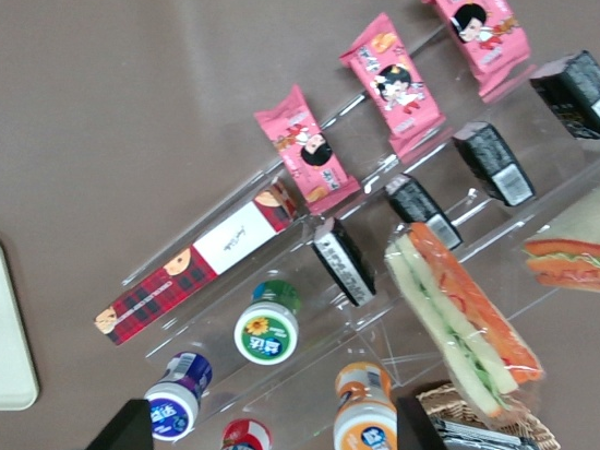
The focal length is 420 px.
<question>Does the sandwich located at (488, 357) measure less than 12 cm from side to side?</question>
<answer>Yes.</answer>
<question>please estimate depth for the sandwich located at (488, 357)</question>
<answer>The camera is 29 cm from the sandwich located at (488, 357).</answer>
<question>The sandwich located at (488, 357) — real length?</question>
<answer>I'd say 14 cm.</answer>
